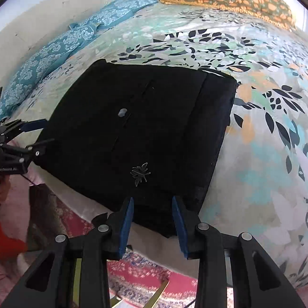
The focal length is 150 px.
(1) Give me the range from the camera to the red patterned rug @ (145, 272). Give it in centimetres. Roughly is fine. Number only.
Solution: 50
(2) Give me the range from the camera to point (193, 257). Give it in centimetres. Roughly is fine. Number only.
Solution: 6
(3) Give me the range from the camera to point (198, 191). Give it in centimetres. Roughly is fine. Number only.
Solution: 12
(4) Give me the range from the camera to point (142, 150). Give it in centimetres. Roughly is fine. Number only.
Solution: 15
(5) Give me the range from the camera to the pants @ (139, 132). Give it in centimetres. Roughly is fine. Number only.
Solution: 15
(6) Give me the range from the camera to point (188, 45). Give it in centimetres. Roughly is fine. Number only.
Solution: 32
